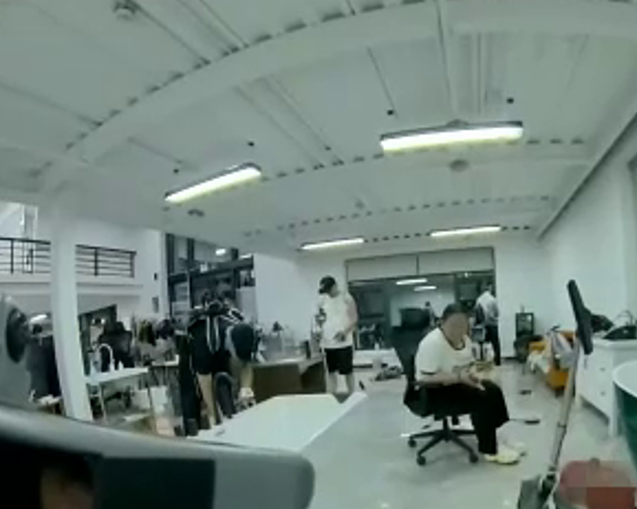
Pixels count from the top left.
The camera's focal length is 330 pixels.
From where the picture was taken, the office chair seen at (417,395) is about 2.10 metres away.
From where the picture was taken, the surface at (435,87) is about 2.58 metres away.
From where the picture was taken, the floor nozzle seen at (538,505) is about 0.75 metres away.
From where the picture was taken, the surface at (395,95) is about 2.76 metres away.
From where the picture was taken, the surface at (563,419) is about 0.82 metres away.
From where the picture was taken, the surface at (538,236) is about 4.72 metres away.
